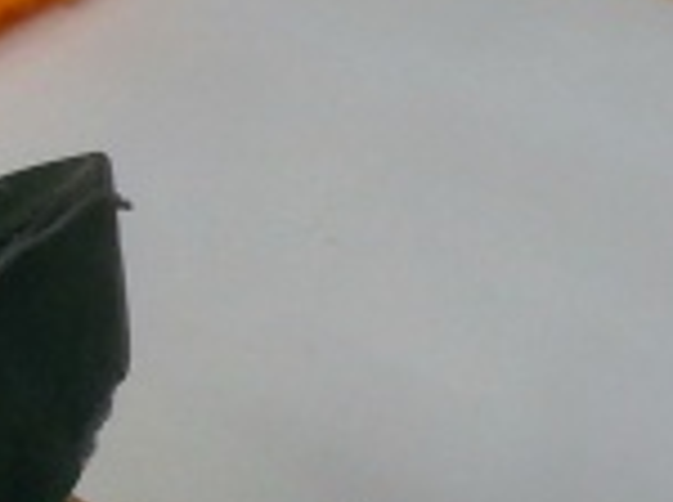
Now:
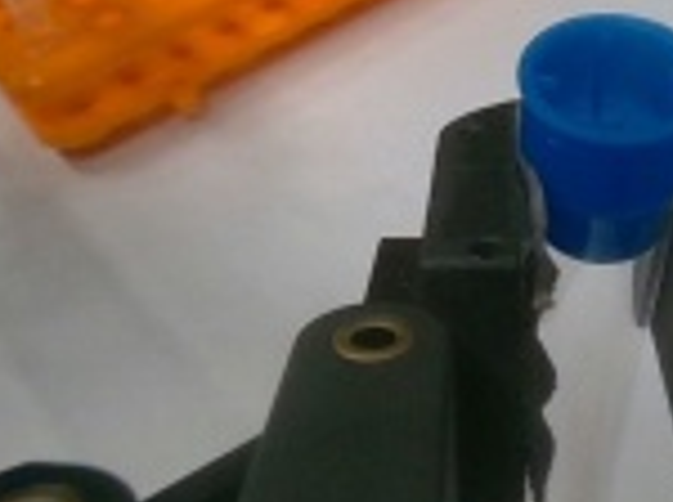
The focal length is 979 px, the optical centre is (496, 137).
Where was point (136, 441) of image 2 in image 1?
out of view
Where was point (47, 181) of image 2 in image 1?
out of view
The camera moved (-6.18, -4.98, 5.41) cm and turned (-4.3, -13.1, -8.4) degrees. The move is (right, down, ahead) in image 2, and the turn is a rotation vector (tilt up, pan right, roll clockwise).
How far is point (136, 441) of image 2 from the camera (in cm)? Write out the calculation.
Same point in image 1: out of view, so can't triangulate
Depth: about 28.4 cm
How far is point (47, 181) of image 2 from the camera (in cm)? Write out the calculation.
Same point in image 1: out of view, so can't triangulate
Depth: about 37.0 cm
